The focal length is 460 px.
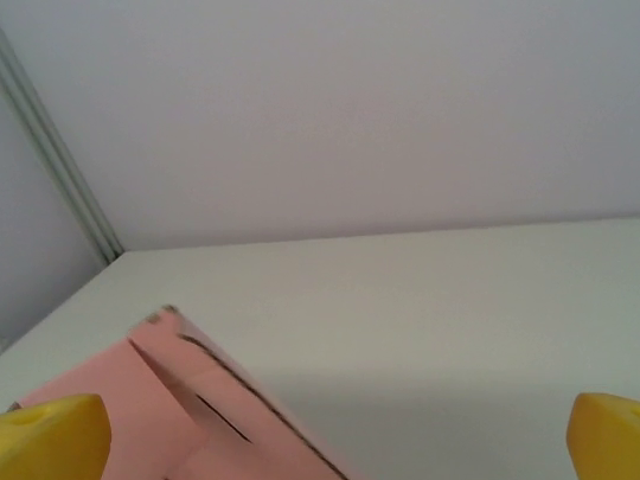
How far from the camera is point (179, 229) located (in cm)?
84.8

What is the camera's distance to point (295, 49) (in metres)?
0.58

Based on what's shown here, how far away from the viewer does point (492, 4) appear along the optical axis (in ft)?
1.57

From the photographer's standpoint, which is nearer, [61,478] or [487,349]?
[61,478]

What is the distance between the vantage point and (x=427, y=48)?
20.78 inches

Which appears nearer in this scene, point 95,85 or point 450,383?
point 450,383

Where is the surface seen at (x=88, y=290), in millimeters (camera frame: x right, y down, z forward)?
(-377, 83, 766)

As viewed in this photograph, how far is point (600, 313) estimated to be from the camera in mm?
412

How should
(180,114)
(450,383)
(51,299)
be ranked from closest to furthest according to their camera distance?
(450,383)
(180,114)
(51,299)

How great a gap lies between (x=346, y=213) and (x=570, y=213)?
306 mm

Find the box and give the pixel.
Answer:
(183,450)

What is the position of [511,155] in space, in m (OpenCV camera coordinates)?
(0.238, -0.105, 0.566)

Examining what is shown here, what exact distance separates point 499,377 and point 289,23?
464 mm

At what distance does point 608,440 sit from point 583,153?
1.776ft

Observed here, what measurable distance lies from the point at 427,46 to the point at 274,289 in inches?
13.79

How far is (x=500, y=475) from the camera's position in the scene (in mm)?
315

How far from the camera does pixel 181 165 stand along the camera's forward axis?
2.502ft

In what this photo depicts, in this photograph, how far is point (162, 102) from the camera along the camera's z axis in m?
0.70
